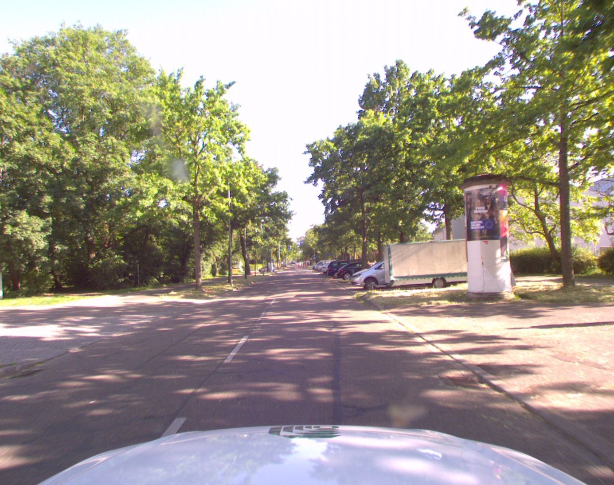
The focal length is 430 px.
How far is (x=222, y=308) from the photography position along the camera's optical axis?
16985 mm

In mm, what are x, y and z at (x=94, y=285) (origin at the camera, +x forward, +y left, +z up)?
(34035, 17110, -3463)

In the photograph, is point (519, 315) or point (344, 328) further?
point (519, 315)

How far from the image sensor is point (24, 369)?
7562mm

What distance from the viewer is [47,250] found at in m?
23.3

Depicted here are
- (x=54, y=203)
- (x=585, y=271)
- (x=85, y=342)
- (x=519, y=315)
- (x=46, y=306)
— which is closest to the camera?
(x=85, y=342)

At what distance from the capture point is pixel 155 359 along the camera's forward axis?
757cm

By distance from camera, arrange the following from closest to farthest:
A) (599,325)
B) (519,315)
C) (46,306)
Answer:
(599,325) < (519,315) < (46,306)

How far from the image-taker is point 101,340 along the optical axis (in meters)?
10.5

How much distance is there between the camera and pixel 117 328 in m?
12.4

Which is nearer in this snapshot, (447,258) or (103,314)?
(103,314)

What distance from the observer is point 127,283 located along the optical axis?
35.8 metres

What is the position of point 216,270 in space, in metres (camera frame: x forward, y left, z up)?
(65.24, 13.87, -4.32)

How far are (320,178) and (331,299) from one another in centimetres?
1344

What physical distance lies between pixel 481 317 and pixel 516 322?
111 cm

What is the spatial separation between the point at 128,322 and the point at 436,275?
13.5m

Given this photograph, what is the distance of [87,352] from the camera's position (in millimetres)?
8858

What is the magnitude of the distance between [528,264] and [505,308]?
22922mm

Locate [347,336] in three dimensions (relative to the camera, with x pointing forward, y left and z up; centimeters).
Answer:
(905, -85, -196)

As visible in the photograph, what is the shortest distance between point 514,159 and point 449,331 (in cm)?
1754

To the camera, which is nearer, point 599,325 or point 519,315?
point 599,325

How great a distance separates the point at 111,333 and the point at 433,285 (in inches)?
554

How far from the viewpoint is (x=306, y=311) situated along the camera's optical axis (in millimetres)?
13941
